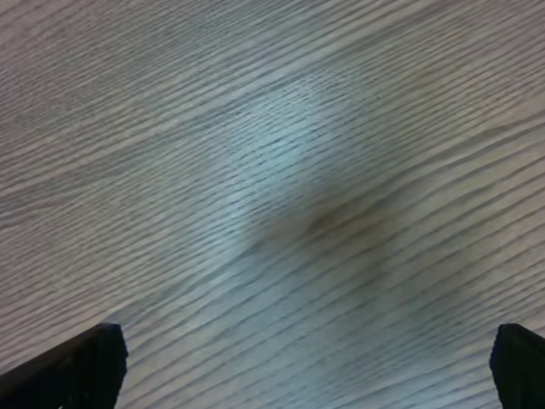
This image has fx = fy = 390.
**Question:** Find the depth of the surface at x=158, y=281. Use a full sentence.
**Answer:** The picture puts the surface at x=158, y=281 at a depth of 26.1cm.

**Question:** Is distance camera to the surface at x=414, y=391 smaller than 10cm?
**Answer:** No

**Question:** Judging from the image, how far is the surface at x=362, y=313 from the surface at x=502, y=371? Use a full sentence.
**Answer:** The real-world distance between the surface at x=362, y=313 and the surface at x=502, y=371 is approximately 16.5cm.

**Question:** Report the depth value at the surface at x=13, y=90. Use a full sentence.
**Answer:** The scene depth at the surface at x=13, y=90 is 26.1cm.

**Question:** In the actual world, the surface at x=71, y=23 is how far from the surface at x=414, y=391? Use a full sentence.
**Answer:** In the real scene, the surface at x=71, y=23 and the surface at x=414, y=391 are separated by 32.4cm, point to point.

